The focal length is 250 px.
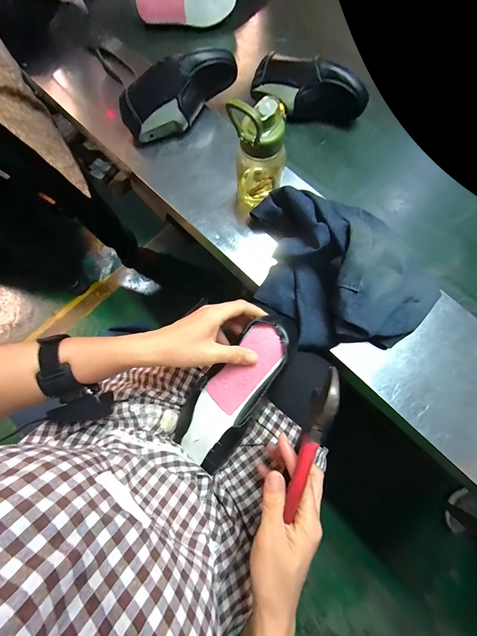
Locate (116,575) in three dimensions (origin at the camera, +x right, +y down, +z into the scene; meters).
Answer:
(-0.085, 0.179, 0.174)

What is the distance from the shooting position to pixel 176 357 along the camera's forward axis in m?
0.29

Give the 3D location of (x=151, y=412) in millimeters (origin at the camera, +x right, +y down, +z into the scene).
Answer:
(-125, 136, 358)

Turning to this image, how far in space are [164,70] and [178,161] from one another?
0.16m

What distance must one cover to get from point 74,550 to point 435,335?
1.906 ft

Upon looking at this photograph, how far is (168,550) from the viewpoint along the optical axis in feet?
0.67

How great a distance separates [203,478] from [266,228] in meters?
0.45

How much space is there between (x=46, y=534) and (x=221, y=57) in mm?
780

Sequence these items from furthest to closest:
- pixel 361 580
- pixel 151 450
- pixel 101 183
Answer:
pixel 101 183, pixel 361 580, pixel 151 450

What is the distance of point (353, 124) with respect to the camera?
24.11 inches

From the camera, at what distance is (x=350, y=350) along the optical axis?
0.46 m

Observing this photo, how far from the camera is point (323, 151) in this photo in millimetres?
609

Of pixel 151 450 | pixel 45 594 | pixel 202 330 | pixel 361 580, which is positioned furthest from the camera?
pixel 361 580

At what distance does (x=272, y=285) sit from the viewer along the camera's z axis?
459 mm

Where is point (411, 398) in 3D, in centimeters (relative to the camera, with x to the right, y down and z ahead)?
(30.8, 14.3, 44.5)

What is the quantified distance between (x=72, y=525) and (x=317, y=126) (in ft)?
2.70

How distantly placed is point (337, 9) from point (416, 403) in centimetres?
123.8

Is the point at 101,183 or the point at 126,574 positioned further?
the point at 101,183

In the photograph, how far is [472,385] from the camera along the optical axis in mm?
448

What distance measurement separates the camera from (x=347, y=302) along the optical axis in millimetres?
390

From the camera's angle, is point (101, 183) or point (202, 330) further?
point (101, 183)

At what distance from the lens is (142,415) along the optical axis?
36.0cm

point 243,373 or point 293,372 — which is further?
point 293,372
